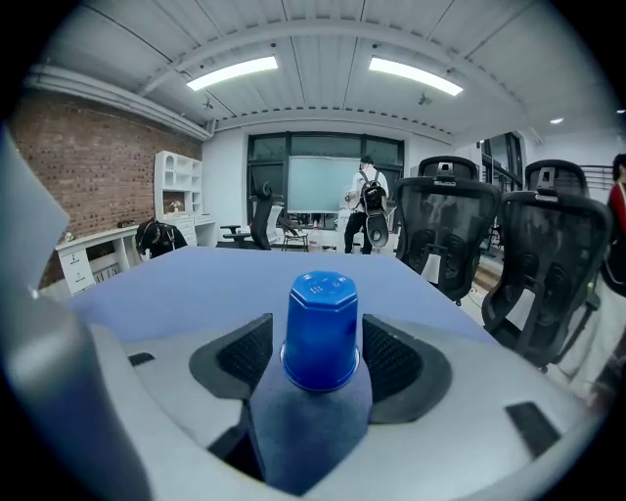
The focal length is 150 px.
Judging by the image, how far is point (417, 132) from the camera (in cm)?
225.8

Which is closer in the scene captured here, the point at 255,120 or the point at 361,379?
the point at 361,379

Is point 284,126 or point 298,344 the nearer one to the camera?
point 298,344

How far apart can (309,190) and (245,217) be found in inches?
62.99

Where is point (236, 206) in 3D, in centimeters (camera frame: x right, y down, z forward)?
(-176.9, -84.1, 297.5)

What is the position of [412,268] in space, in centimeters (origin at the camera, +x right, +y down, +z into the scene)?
(57.9, 14.3, 79.4)

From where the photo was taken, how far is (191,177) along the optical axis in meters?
2.273

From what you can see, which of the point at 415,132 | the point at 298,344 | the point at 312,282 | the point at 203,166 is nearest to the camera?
the point at 298,344

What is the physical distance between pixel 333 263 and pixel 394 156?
3.723 meters

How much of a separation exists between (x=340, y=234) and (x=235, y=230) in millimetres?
1810

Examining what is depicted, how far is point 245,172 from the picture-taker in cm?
293.7

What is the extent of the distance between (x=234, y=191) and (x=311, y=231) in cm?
193.5

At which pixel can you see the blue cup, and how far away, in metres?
[322,328], 0.077 metres

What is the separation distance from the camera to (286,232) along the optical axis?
264.6 centimetres

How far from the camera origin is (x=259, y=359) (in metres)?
0.071

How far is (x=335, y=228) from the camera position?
3.362 m

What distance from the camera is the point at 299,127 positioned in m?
2.685

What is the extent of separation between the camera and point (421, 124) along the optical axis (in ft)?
7.192
